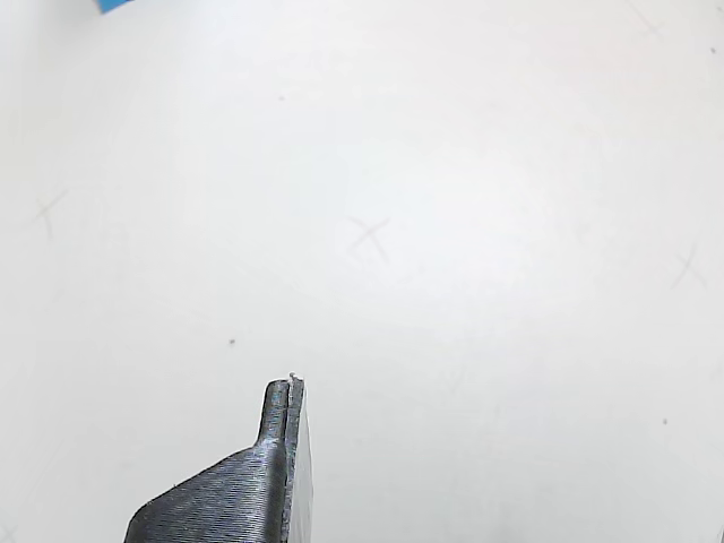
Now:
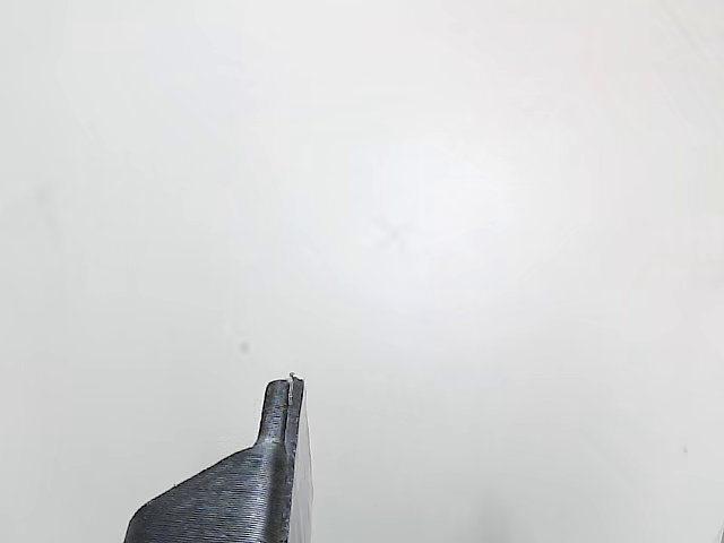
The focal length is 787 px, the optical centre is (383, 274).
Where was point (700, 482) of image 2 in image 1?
[684, 449]
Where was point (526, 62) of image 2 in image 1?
[495, 66]
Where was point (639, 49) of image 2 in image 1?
[605, 47]
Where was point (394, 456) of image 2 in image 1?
[376, 425]
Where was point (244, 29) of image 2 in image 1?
[233, 51]
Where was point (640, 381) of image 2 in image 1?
[616, 352]
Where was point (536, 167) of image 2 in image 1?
[506, 159]
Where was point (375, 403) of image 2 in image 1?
[357, 377]
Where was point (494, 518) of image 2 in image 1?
[476, 484]
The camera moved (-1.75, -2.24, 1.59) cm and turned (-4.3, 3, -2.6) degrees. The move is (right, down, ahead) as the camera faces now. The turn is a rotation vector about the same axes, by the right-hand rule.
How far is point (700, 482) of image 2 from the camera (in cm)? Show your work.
Same point in image 1: (684, 449)
Lens distortion: too large to triangulate
Estimated depth ≈ 21.2 cm
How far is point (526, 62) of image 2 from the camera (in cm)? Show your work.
Same point in image 1: (495, 66)
Lens distortion: too large to triangulate
Estimated depth ≈ 24.7 cm
